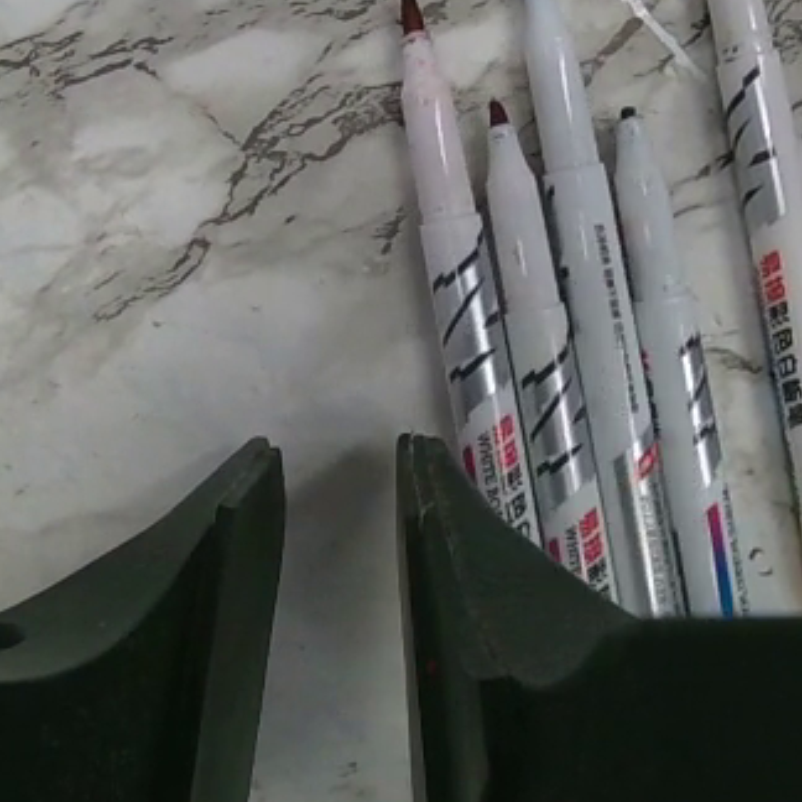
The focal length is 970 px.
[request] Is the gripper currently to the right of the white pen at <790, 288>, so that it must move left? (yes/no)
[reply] No.
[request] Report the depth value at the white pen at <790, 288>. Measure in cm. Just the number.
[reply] 15.9
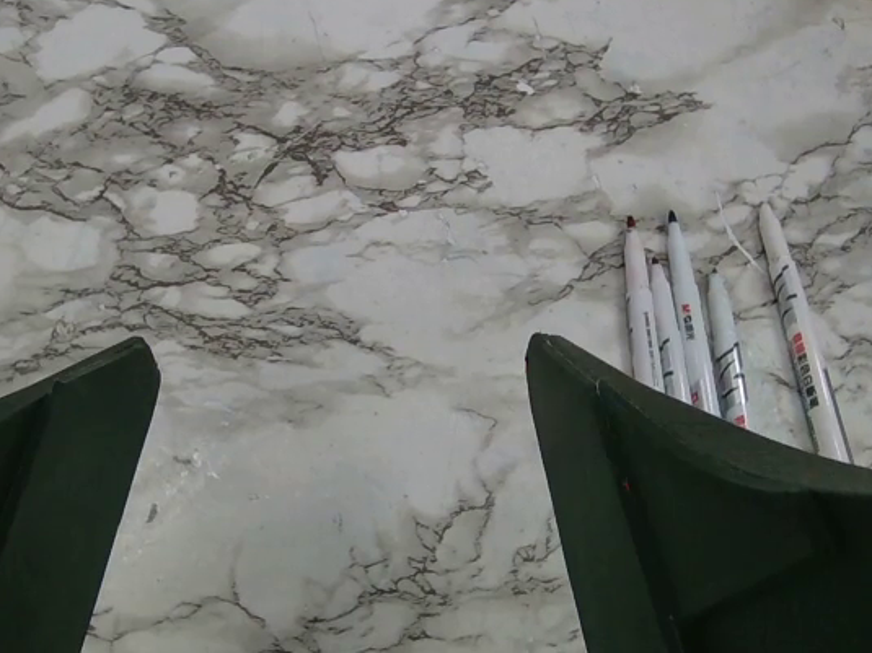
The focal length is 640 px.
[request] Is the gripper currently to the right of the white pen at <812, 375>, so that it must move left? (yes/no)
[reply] No.
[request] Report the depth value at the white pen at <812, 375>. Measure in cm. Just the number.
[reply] 24.9
